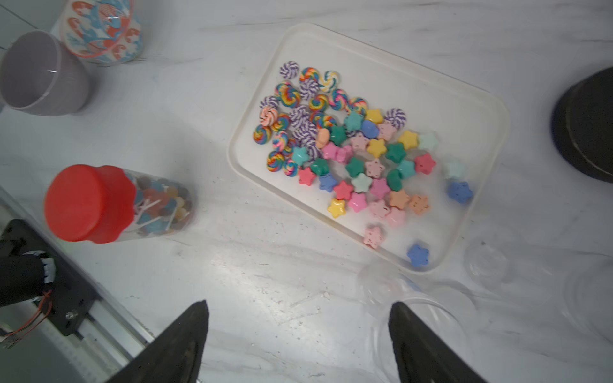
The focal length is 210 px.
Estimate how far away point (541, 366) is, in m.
0.231
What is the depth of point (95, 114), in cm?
35.6
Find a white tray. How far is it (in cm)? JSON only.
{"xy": [445, 107], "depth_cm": 27.1}
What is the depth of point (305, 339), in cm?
27.1
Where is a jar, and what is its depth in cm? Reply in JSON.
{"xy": [105, 204], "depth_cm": 19.0}
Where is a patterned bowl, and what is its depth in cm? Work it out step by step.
Position in the image: (99, 26)
Opposite edges: (60, 31), (140, 31)
Span in the image = 140 - 60 = 80 px
Real span: about 12.1 cm
Depth = focal length * real span / span in the image = 210 * 12.1 / 80 = 31.8 cm
